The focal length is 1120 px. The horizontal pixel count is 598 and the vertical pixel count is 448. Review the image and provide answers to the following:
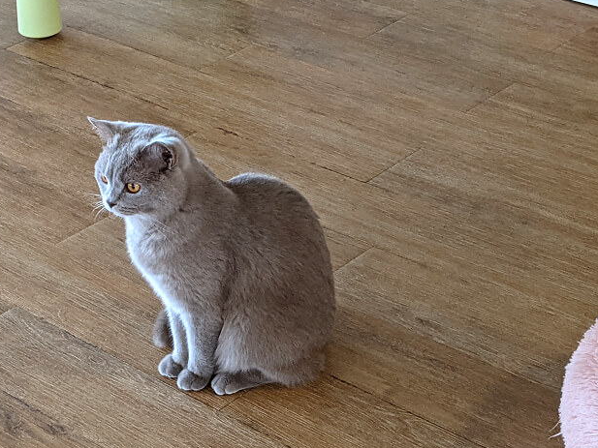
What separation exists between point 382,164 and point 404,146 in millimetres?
77

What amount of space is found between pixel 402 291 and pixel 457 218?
223 millimetres

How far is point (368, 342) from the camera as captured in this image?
5.27ft

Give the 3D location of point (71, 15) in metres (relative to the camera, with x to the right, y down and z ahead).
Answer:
(-0.54, -0.49, 2.62)

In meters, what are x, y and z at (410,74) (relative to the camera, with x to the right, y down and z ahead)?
(0.23, -0.31, 2.31)

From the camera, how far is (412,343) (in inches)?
63.0

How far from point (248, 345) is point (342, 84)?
956 millimetres

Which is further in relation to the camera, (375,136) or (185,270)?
(375,136)

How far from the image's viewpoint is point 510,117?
84.5 inches

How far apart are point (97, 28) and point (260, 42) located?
0.39 metres

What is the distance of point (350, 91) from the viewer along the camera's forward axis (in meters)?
2.26

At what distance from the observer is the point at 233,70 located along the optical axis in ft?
7.74

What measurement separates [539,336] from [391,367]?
0.22 meters

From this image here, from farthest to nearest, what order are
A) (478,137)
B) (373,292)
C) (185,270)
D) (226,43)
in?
(226,43) → (478,137) → (373,292) → (185,270)

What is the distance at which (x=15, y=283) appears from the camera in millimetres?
1749

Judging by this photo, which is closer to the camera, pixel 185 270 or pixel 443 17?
pixel 185 270

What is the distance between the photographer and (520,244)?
1796mm

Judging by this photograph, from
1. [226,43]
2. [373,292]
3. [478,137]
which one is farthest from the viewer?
[226,43]

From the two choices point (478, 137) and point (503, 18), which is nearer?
point (478, 137)

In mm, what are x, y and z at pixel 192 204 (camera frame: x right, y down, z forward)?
(-133, -24, 1392)

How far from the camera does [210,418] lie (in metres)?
1.48

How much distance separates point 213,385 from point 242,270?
0.60 ft

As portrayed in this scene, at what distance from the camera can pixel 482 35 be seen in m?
2.44
